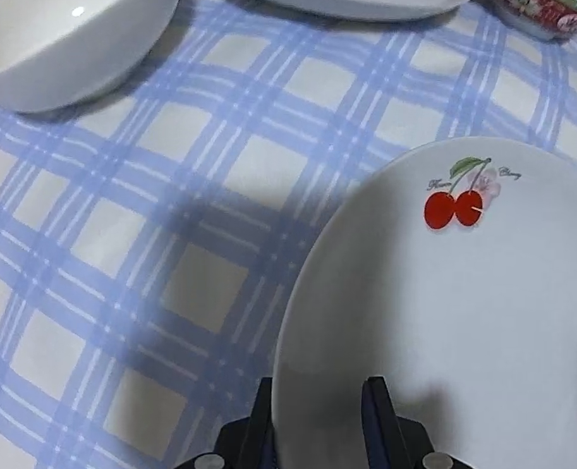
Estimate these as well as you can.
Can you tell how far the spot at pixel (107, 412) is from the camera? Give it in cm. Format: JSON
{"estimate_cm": 13.4}

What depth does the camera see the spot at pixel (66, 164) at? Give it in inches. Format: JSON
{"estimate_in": 6.9}

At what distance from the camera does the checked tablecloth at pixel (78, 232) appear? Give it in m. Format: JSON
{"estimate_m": 0.160}

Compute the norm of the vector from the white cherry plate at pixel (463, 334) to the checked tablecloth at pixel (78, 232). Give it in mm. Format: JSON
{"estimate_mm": 169}

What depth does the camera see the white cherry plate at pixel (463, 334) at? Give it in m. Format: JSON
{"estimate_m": 0.134}

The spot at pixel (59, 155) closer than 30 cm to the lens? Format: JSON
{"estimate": true}

